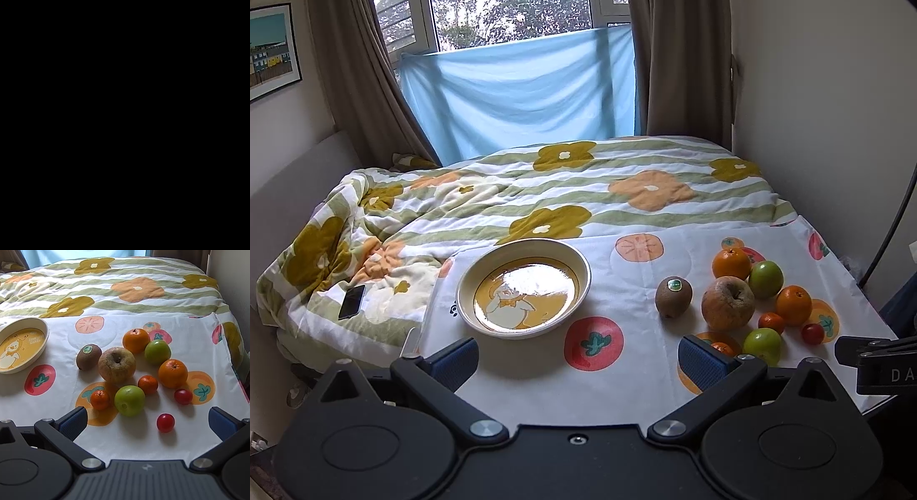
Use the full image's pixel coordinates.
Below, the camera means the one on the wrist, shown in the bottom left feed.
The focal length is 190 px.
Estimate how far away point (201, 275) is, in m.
1.154
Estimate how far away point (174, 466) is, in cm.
5.6
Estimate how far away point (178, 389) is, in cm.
38.2
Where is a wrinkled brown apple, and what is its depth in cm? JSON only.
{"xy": [116, 365], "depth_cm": 34.5}
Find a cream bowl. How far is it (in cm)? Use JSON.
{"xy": [17, 347], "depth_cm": 42.8}
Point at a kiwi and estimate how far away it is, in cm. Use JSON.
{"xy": [88, 356], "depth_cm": 38.5}
